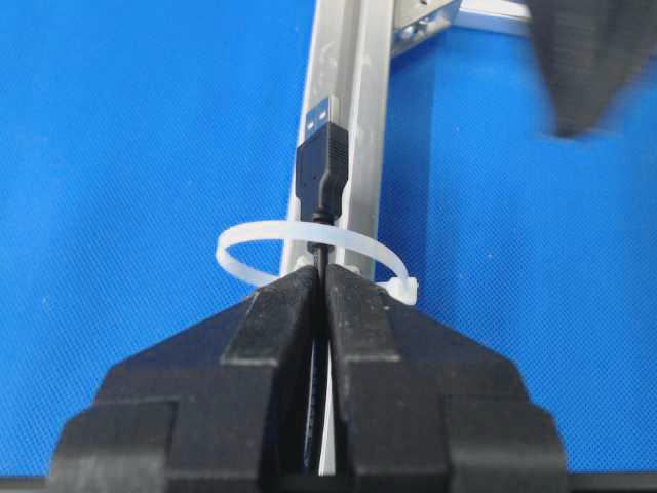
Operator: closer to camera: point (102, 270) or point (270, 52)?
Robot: point (102, 270)
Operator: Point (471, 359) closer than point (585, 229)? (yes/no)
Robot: yes
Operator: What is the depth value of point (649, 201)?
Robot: roughly 10.3 in
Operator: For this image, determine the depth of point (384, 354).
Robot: roughly 3.4 in
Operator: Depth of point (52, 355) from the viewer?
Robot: roughly 8.4 in
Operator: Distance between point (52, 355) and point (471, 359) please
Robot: roughly 6.7 in
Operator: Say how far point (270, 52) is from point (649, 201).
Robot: roughly 6.4 in
